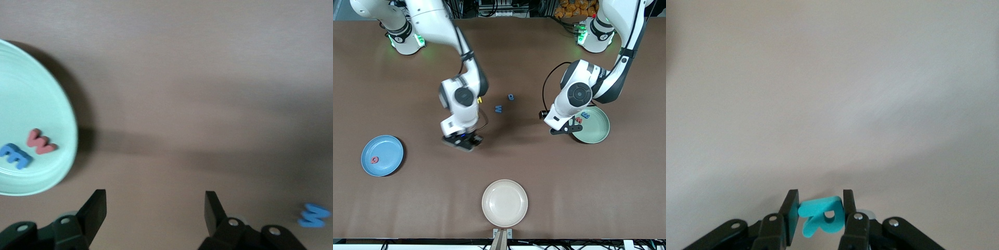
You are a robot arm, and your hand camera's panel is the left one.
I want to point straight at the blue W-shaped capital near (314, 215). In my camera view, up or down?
down

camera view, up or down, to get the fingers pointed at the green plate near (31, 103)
up

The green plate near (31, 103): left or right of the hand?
left

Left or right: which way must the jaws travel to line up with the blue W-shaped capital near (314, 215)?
right

